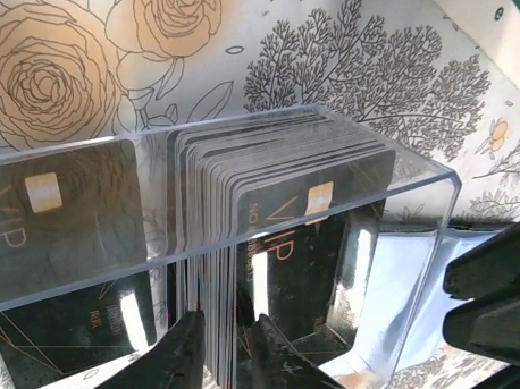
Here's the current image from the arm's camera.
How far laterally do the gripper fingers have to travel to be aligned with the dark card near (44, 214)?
Left 5.2 centimetres
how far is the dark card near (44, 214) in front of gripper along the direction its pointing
1.9 centimetres
